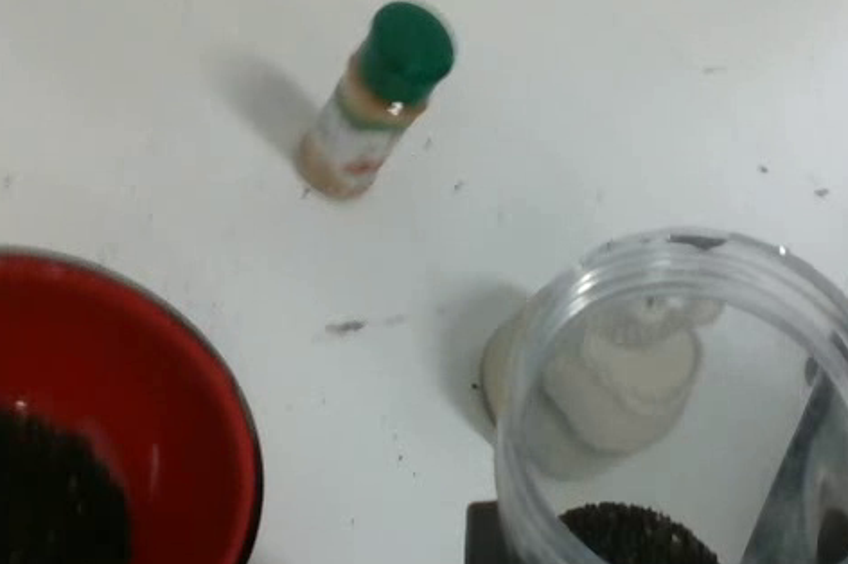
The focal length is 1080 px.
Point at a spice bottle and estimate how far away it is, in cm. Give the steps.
Pixel: (403, 60)
Opposite edges: (341, 81), (412, 123)
Apparent size = sqrt((412 - 341)^2 + (123 - 81)^2) = 82 px
True size ≈ 3.4 cm
Distance from the camera = focal length * true size / apparent size = 1080 * 3.4 / 82 = 44.8 cm
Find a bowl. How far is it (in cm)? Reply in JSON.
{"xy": [49, 334], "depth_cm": 39.2}
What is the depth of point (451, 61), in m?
0.444
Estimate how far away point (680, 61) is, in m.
0.671
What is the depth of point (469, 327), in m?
0.526
